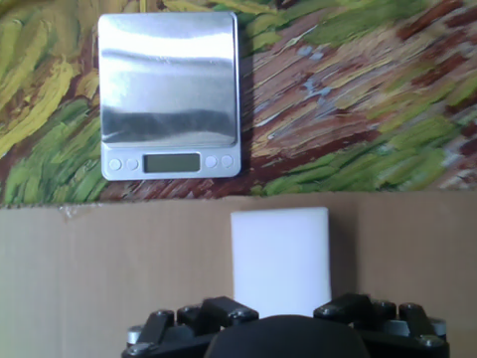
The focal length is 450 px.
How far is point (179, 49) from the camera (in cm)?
33.7
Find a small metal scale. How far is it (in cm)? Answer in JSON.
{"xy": [168, 94], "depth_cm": 33.8}
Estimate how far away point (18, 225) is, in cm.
34.5
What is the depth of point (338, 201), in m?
0.347
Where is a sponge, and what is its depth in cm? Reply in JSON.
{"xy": [281, 261], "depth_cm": 31.2}
